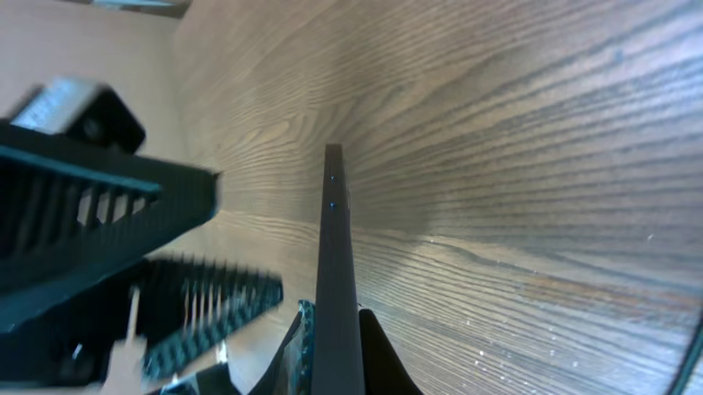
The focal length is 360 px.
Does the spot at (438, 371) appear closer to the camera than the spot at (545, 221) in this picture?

No.

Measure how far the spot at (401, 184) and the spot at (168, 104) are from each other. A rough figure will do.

Best guess: 28 inches.

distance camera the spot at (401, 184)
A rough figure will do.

About 12 inches from the camera.

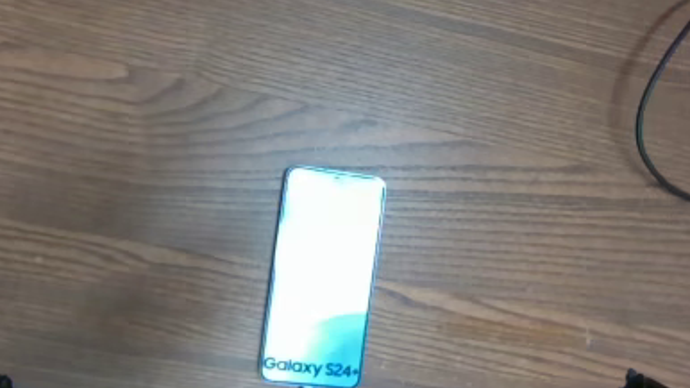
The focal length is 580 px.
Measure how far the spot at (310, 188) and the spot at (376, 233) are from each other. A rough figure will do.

Best guess: 2 inches.

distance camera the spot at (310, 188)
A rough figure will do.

About 17 inches from the camera.

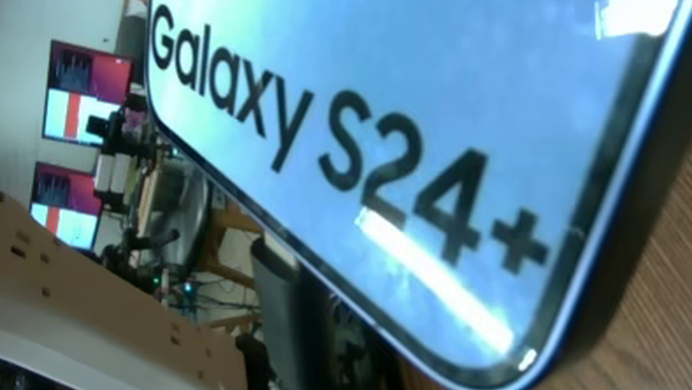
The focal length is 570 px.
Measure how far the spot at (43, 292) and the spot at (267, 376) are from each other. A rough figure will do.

Best guess: 7 inches.

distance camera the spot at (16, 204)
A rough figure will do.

About 11 inches from the camera.

